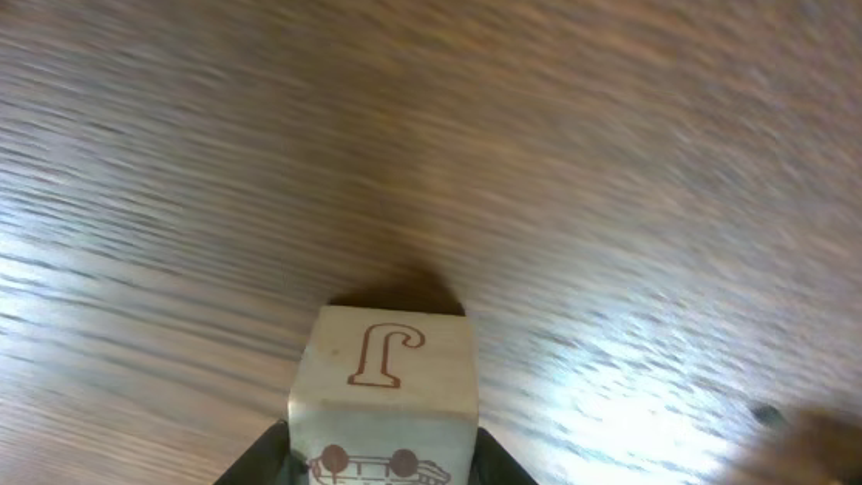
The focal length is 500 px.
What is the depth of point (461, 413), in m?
0.078
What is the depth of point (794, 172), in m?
0.086
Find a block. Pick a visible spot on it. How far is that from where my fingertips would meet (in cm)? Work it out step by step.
Where the fingertips would meet: at (374, 451), depth: about 9.5 cm
Block: at (385, 397), depth: about 7.9 cm
Forward = object depth - fingertip depth = 7.9 - 9.5 = -1.6 cm
Right of the fingertips: about 0.2 cm
Down from the fingertips: about -1.4 cm
Straight-line distance = sqrt(forward^2 + right^2 + down^2) = sqrt((-1.6)^2 + 0.2^2 + (-1.4)^2) = 2.1 cm
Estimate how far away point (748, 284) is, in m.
0.095
